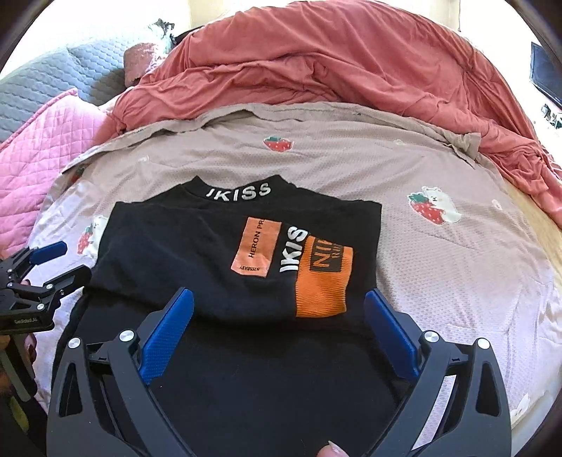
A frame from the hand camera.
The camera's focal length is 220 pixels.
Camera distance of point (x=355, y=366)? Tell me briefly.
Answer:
Point (x=355, y=366) has a depth from the camera of 15.3 centimetres.
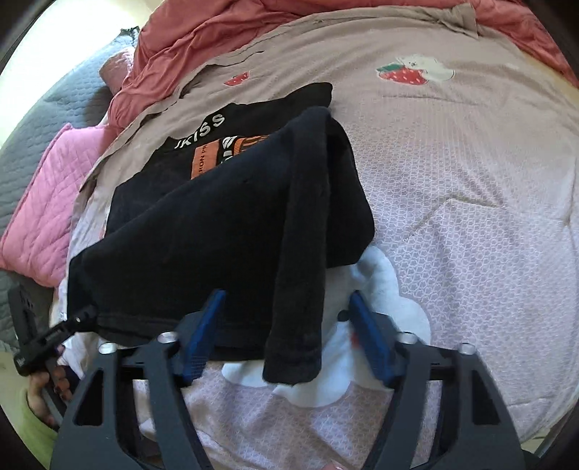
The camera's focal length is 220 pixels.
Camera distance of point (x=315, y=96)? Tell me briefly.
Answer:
Point (x=315, y=96) has a depth from the camera of 19.1 centimetres.
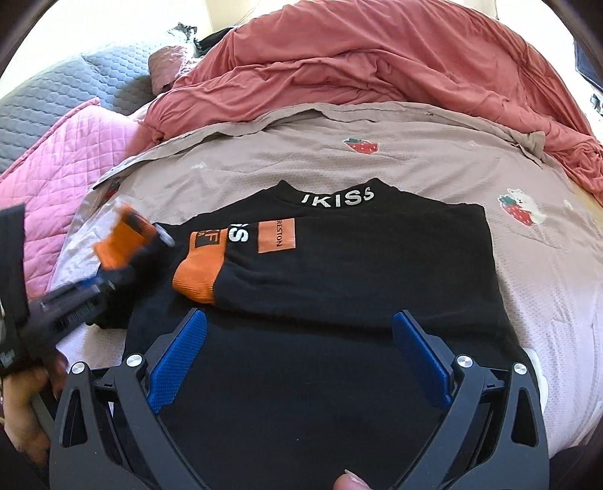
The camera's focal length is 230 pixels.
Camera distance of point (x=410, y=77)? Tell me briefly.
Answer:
Point (x=410, y=77) has a depth from the camera of 39.7 centimetres.
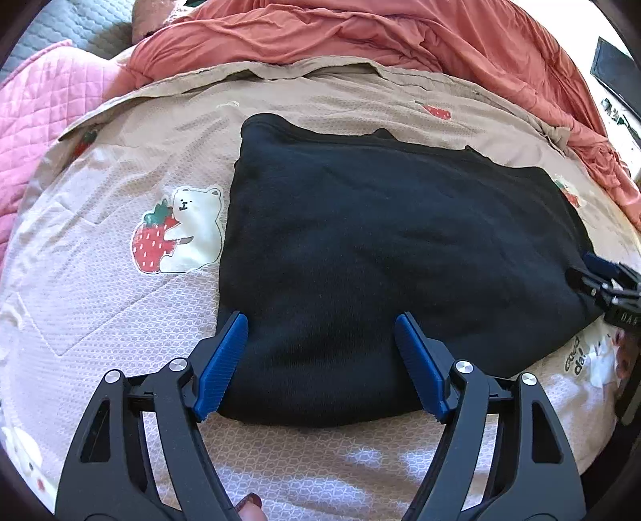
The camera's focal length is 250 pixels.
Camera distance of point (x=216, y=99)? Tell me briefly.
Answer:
Point (x=216, y=99) has a depth from the camera of 29.0 centimetres.
